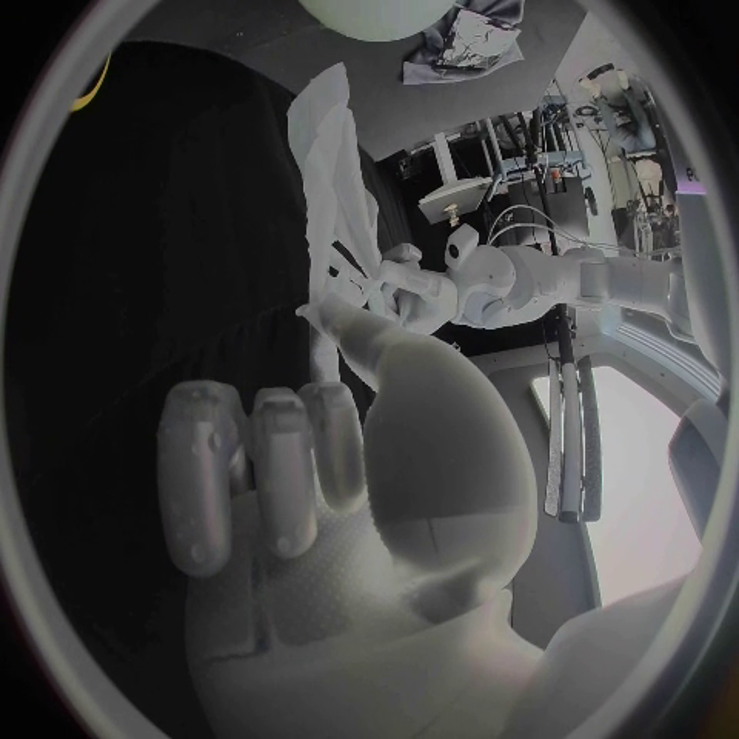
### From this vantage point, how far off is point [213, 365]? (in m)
0.378 m.

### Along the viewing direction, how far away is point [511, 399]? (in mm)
I'd estimate 1862 mm.

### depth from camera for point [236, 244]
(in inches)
It's roughly 17.0 in from the lens.

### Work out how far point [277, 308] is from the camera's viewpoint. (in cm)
It's roughly 56.1 cm from the lens.

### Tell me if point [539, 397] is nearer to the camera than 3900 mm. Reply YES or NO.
YES

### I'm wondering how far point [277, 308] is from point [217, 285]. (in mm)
It's about 191 mm.

